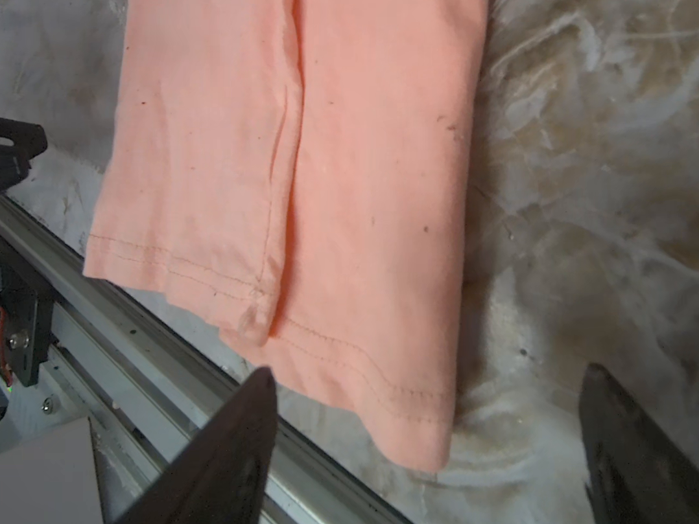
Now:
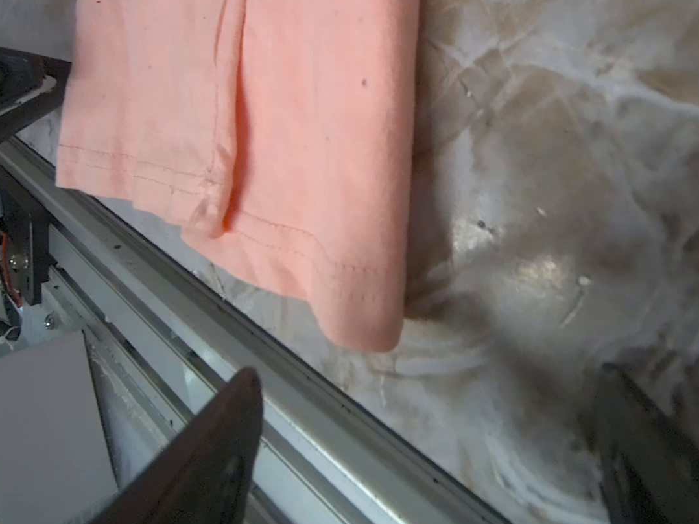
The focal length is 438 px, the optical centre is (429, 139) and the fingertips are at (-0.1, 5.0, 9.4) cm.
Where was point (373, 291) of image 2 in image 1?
[429, 414]
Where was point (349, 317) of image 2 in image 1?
[406, 438]
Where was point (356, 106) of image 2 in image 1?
[418, 247]
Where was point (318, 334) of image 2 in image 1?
[360, 442]
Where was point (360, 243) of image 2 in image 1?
[418, 369]
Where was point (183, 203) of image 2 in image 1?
[227, 306]
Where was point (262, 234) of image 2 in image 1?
[311, 344]
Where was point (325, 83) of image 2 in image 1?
[384, 219]
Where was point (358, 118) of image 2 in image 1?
[419, 258]
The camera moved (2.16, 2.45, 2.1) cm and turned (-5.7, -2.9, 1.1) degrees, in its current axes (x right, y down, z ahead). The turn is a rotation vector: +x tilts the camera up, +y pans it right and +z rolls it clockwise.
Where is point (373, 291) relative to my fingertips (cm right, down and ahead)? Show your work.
Same point in image 1: (429, 414)
Lens distortion: small
With the camera's turn undone = (429, 414) rotated by (5.7, 2.9, -1.1) degrees = (455, 357)
Parallax in x = 455 - 373 = 82 px
Pixels from centre = 455 - 429 = 26 px
Depth = (focal length × move right - pixels from centre × move ahead) / parallax = (438 × 2.16 - 26 × 2.1) / 82 = (946.08 - 54.6) / 82 = 891.48 / 82 = 10.9 cm
Right of the camera ≈ -1.4 cm
Down from the camera ≈ 3.6 cm
Offset = (right, down, depth) - fingertips = (-1.4, 3.6, 10.9) - (-0.1, 5.0, 9.4) = (-1.3, -1.4, 1.5) cm
Would the fingertips close on that exact spot? no
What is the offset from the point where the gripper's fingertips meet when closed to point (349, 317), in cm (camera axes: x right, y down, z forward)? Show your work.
Same point in image 1: (406, 438)
Lens distortion: small
With the camera's turn undone = (406, 438) rotated by (5.7, 2.9, -1.1) degrees = (434, 378)
Parallax in x = 434 - 349 = 85 px
Pixels from centre = 434 - 429 = 5 px
Depth = (focal length × move right - pixels from centre × move ahead) / parallax = (438 × 2.16 - 5 × 2.1) / 85 = (946.08 - 10.5) / 85 = 935.58 / 85 = 11.0 cm
Right of the camera ≈ -2.0 cm
Down from the camera ≈ 4.2 cm
Offset = (right, down, depth) - fingertips = (-2.0, 4.2, 11.0) - (-0.1, 5.0, 9.4) = (-1.9, -0.8, 1.6) cm
Would the fingertips close on that exact spot? no
